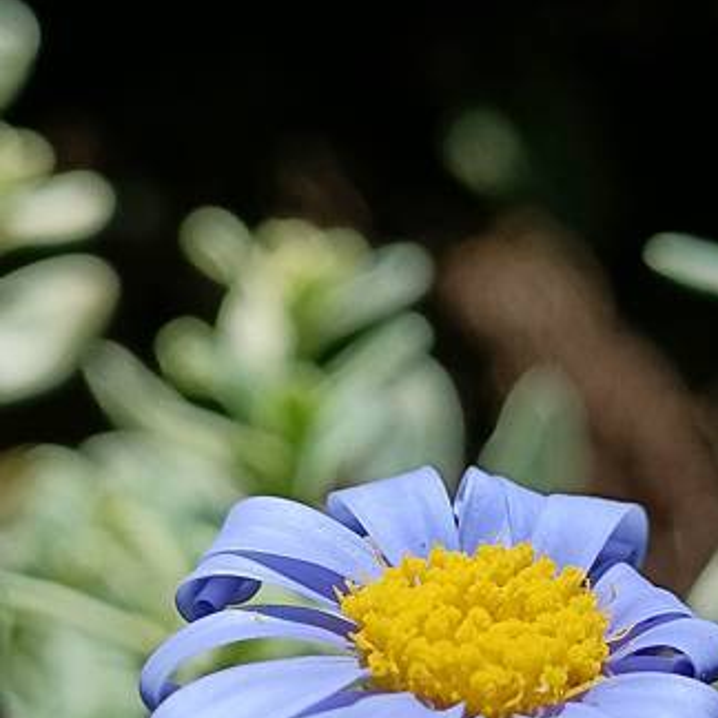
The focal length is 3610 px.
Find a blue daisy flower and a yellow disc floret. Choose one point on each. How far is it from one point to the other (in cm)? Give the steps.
Blue daisy flower: at (444, 668), depth ≈ 14.3 cm
Yellow disc floret: at (481, 630), depth ≈ 14.4 cm
Gap in the image plane ≈ 0.2 cm
Depth gap = 14.4 - 14.3 = 0.1 cm
Straight-line distance = √(gap in the image plane² + depth gap²) = √(0.2² + 0.1²) = 0.2 cm
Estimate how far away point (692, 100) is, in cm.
31.1
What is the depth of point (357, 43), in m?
0.306
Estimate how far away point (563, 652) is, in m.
0.145
